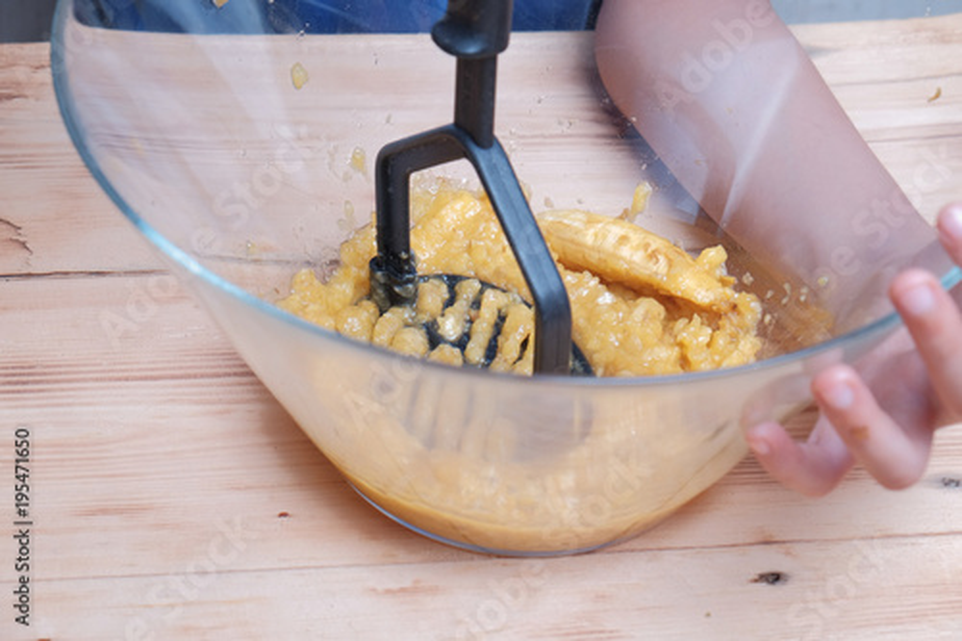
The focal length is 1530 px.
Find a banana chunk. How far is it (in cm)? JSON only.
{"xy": [637, 258], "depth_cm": 51.6}
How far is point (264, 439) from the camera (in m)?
0.489
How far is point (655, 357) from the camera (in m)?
0.495
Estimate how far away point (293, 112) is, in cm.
54.1
